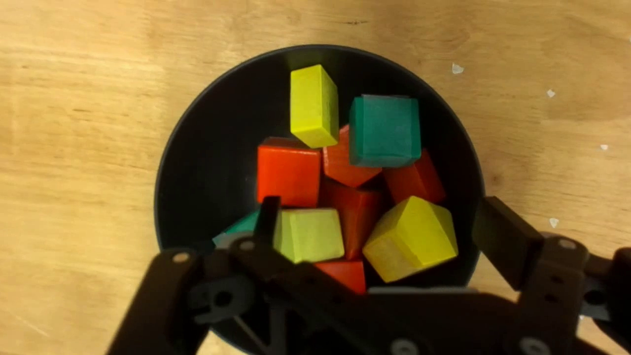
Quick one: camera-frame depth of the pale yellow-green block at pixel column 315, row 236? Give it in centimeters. 20.6 centimeters
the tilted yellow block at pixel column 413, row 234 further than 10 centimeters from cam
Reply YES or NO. YES
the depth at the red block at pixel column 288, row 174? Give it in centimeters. 21.6 centimeters
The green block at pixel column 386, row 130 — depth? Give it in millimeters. 194 millimeters
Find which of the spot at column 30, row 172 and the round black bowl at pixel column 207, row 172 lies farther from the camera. The spot at column 30, row 172
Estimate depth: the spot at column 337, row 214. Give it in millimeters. 218 millimeters
